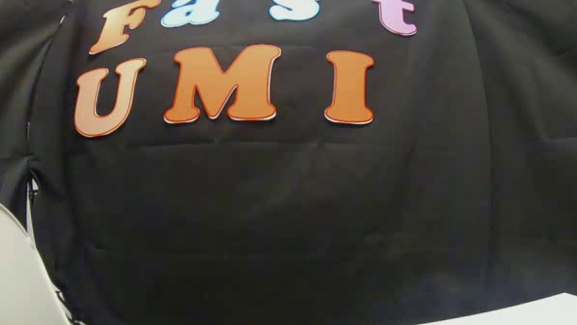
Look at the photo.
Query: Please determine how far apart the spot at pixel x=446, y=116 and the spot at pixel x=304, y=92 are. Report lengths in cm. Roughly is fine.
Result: 52
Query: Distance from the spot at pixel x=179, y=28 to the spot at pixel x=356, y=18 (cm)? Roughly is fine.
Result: 70
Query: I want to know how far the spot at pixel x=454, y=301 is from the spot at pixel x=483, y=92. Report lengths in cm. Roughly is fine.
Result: 98
